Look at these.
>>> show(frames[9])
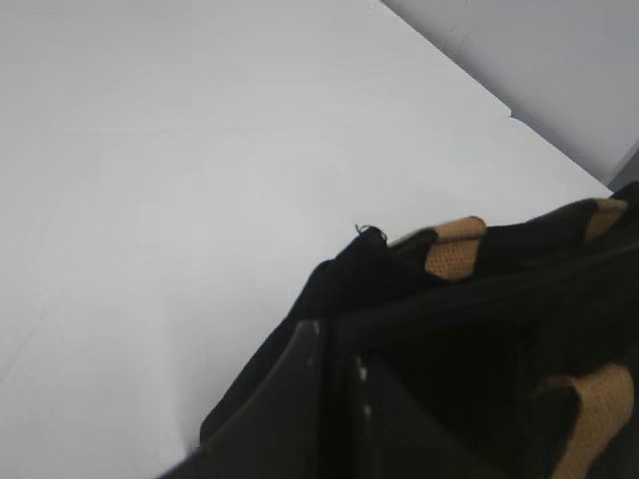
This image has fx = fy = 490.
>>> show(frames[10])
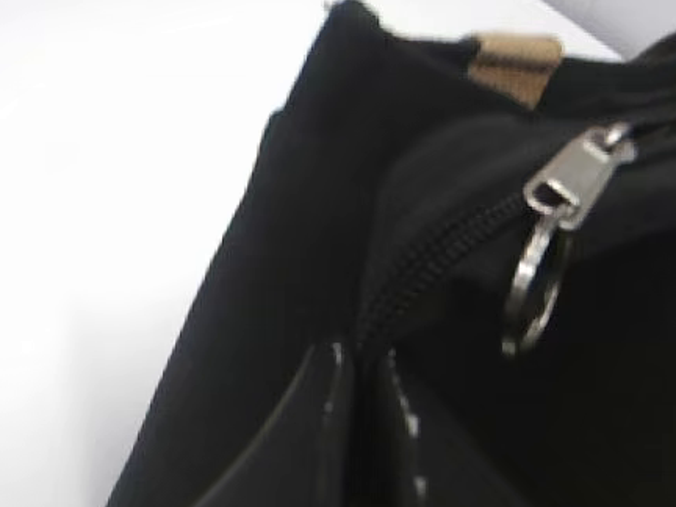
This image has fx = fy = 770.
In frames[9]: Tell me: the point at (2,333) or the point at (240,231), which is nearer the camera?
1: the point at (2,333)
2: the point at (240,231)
1
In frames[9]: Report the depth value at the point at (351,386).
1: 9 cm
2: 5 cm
1
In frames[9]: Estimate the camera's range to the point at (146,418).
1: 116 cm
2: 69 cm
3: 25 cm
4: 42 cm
3
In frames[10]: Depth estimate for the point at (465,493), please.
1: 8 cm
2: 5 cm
1
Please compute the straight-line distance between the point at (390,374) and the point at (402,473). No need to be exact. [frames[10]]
2 cm.
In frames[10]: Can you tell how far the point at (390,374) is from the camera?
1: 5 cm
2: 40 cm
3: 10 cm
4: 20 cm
3
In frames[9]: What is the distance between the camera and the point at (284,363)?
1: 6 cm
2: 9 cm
2
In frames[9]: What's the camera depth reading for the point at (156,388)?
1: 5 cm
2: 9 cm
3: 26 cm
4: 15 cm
3
